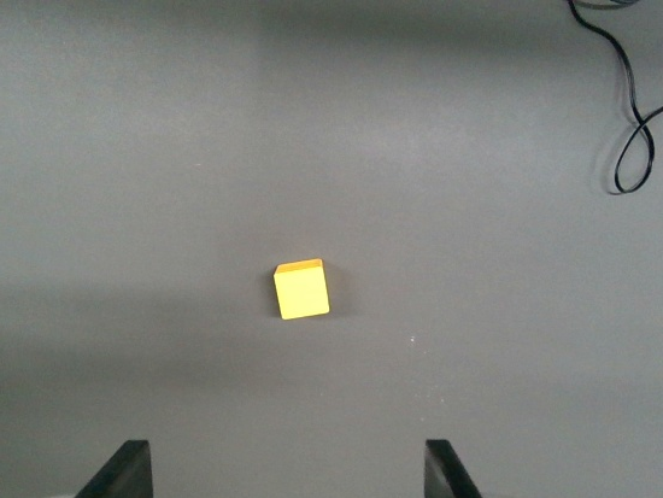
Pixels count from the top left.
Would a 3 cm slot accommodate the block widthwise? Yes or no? No
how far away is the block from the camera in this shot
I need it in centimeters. 47.9
